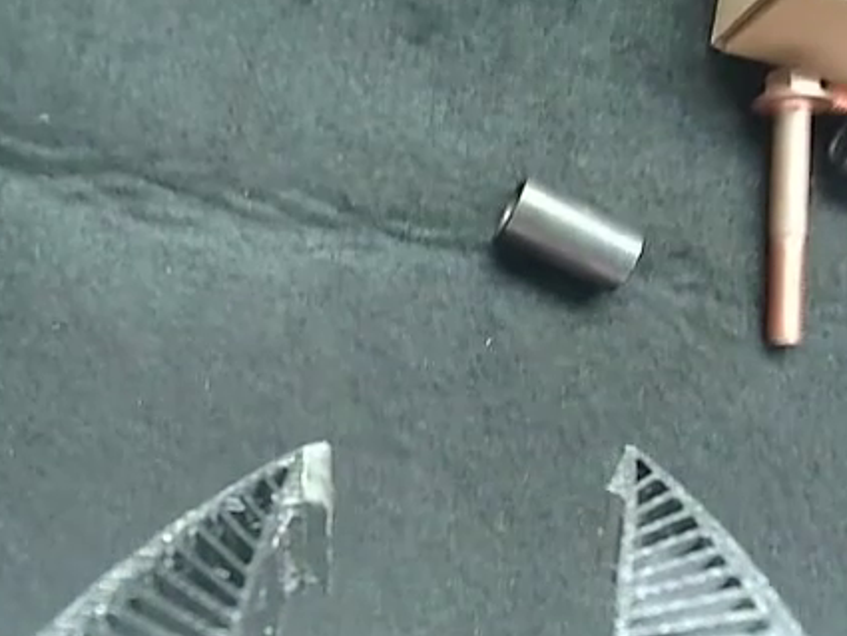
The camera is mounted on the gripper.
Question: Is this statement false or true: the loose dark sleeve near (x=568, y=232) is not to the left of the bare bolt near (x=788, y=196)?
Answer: false

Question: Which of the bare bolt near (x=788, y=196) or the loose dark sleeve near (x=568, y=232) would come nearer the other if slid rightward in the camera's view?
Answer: the loose dark sleeve

